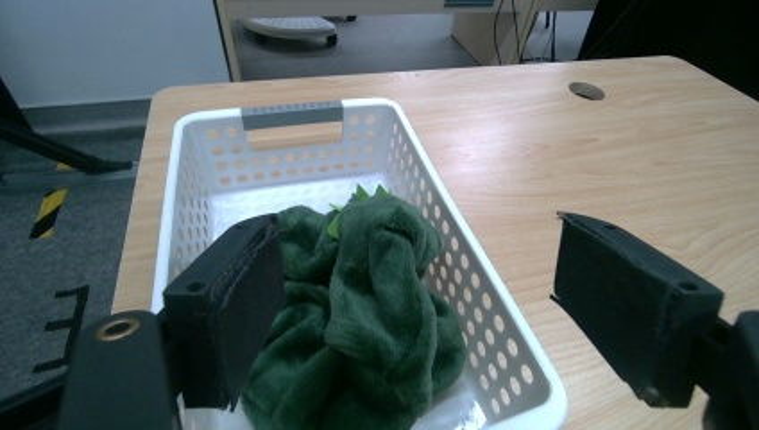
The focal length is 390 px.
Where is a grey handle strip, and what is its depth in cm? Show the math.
Location: (283, 115)
Endpoints: (242, 119), (342, 111)
Size in the image = sqrt((342 - 242)^2 + (119 - 111)^2) = 100 px
True size ≈ 7.8 cm
Depth = focal length * true size / size in the image = 390 * 7.8 / 100 = 30.4 cm
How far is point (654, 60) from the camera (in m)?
0.620
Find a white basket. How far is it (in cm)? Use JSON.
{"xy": [235, 181], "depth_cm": 32.9}
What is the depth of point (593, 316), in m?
0.086
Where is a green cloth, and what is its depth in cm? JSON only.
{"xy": [362, 353], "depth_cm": 17.1}
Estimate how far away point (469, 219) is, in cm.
34.2
